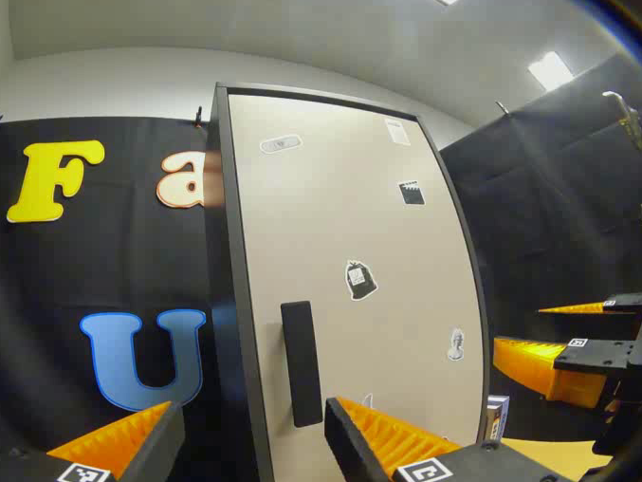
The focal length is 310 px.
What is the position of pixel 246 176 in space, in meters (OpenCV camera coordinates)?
(-0.088, -0.089, 0.353)

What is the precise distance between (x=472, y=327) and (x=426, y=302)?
115mm

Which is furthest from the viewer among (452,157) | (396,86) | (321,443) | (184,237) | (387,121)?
(396,86)

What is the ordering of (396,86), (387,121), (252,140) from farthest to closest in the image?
(396,86) > (387,121) > (252,140)

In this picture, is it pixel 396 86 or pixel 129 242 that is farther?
pixel 396 86

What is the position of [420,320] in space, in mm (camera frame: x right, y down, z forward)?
(137, 114, 378)

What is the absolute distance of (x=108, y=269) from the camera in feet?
2.063

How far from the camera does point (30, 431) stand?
1.088 feet

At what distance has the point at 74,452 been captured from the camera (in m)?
0.057

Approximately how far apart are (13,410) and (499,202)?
193.9 centimetres

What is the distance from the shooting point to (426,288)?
0.397m

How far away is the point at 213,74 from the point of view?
1.229 meters

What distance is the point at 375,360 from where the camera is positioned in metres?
0.333

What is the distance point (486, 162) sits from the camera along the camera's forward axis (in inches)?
50.63

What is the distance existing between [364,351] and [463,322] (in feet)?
0.604

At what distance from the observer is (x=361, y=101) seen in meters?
0.501

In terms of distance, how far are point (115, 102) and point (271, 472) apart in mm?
1319

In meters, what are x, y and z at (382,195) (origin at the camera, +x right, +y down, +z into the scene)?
(0.089, -0.072, 0.423)

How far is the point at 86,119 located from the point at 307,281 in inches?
40.55

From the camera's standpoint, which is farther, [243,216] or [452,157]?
[452,157]

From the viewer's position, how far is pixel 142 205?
29.60 inches

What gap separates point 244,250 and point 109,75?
4.327ft

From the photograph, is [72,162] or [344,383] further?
[72,162]
